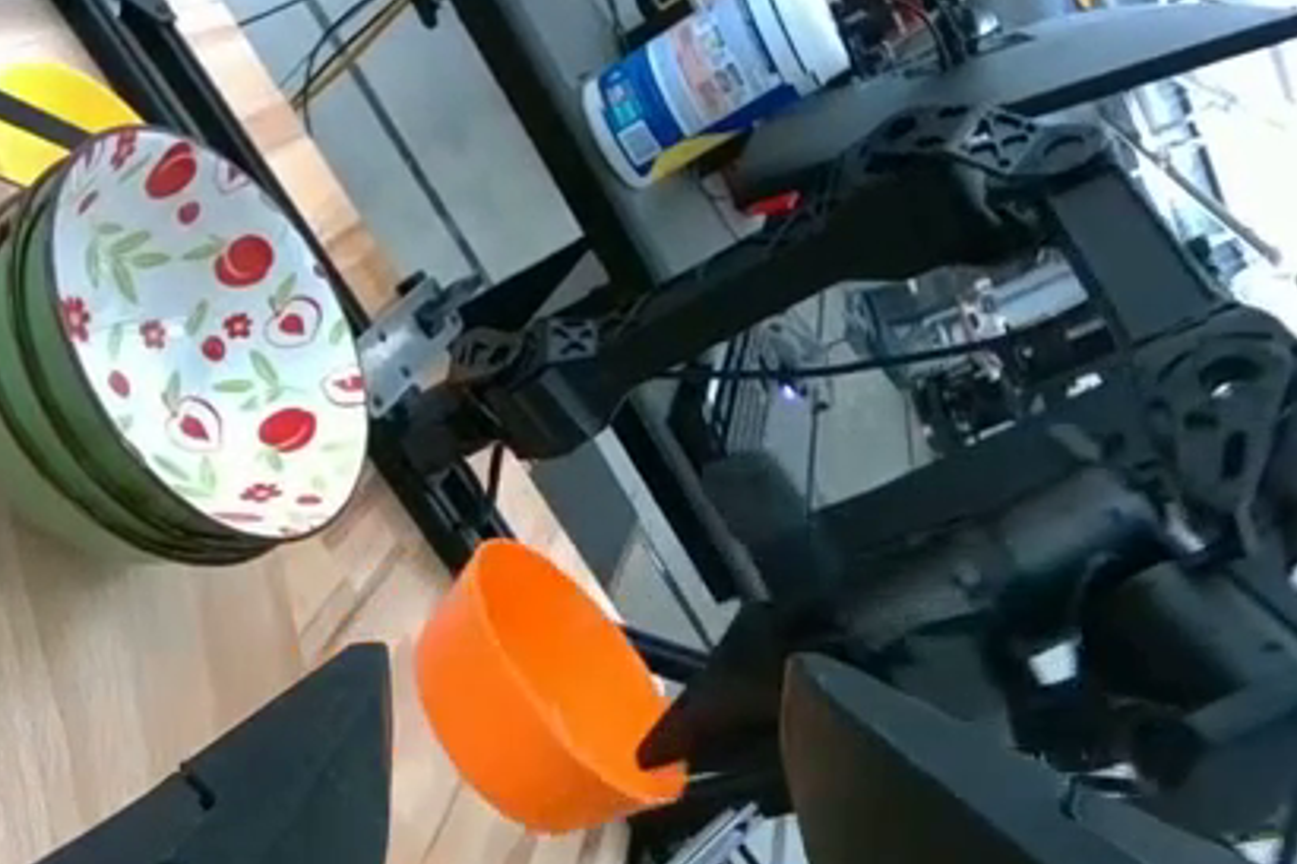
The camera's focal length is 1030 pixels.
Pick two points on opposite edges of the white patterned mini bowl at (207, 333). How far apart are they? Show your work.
True size ~ 11.7 cm
Opposite edges: (118, 132), (298, 537)
Size in the image = sqrt((298 - 118)**2 + (537 - 132)**2) = 443 px
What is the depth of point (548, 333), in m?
0.653
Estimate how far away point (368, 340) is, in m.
0.756
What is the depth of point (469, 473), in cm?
79.0
